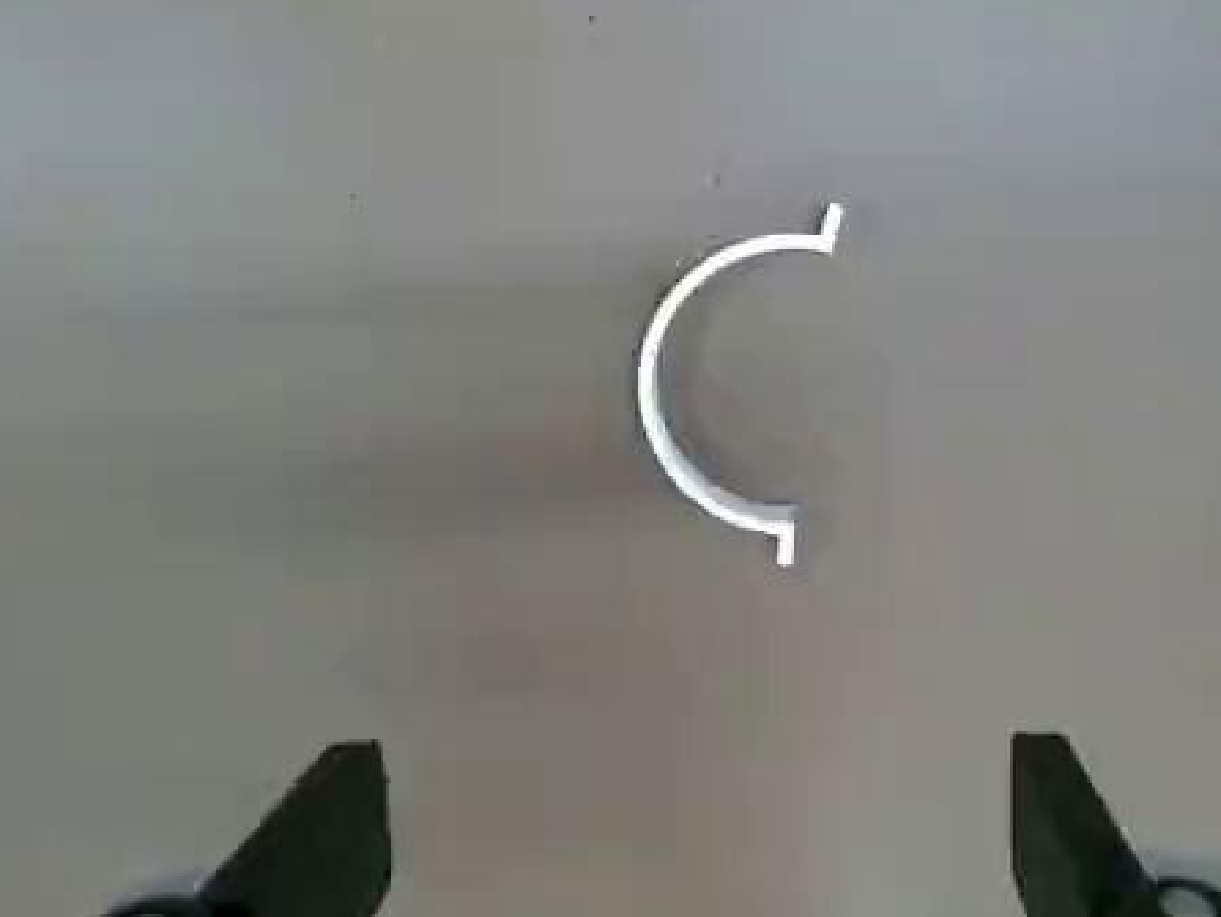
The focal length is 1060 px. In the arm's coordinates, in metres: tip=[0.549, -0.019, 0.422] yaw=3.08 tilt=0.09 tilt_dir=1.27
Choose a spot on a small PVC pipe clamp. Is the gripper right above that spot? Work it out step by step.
Small PVC pipe clamp: at (773, 518)
Spot straight below the gripper: (769, 319)
Offset right in the picture: about 0.002 m
Offset up in the picture: about -0.109 m
Picture right, in the arm's axes = (cos(yaw), sin(yaw)) = (cos(3.08), sin(3.08)) = (-0.998, 0.062)
Picture up, in the arm's axes = (-sin(yaw), cos(yaw)) = (-0.062, -0.998)
Move = offset right * picture right + offset up * picture up = 0.002 * (-0.998, 0.062) + (-0.109) * (-0.062, -0.998) = (0.005, 0.109) m
Goal = tip + move = (0.549, -0.019) + (0.005, 0.109) = (0.554, 0.090) m
Distance to move = sqrt(0.005^2 + 0.109^2) = 0.109 m
Lined up (within 0.02 m)? 0.109 >= 0.02, so no
